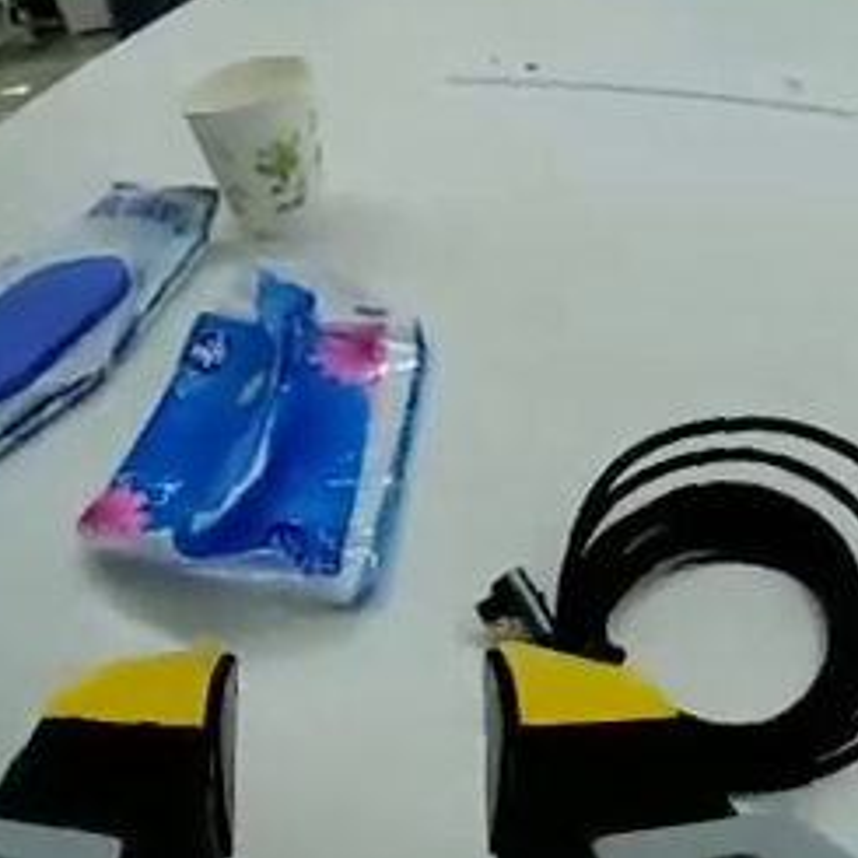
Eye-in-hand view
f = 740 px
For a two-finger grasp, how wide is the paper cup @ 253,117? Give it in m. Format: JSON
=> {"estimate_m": 0.058}
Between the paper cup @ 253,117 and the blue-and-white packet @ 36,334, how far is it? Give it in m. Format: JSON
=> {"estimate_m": 0.153}
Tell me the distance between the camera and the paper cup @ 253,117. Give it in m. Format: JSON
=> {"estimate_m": 0.346}
